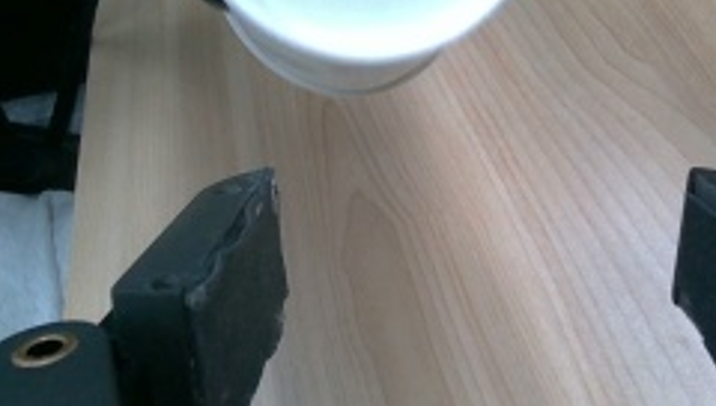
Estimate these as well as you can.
Prompt: What distance is pixel <162, 13> from the camera at, in millimeters?
Response: roughly 395 mm

Prompt: How much greater is the camera distance to pixel <496, 240> than to pixel <234, 377>, in millimeters?
Response: roughly 145 mm

Prompt: Of pixel <666, 395> and pixel <58, 132>, which lies nearer to the camera?
Response: pixel <666, 395>

